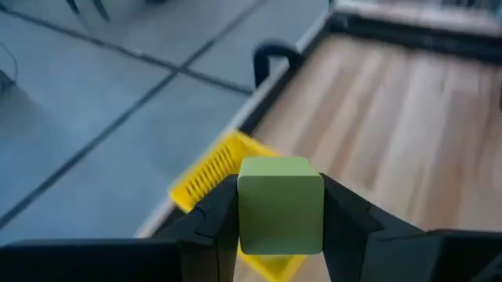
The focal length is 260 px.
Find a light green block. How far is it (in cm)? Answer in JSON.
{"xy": [279, 183], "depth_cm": 8.6}
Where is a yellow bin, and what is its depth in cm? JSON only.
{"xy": [218, 164], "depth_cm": 32.7}
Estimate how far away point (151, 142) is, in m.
1.629
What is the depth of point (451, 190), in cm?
30.5
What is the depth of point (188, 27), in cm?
261.7
